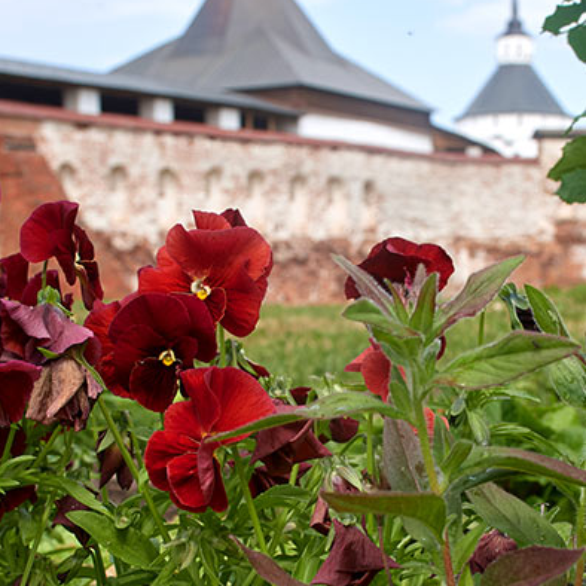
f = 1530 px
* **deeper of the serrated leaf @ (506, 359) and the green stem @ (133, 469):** the green stem
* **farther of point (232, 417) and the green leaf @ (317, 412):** point (232, 417)
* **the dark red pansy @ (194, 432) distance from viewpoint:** 66 cm
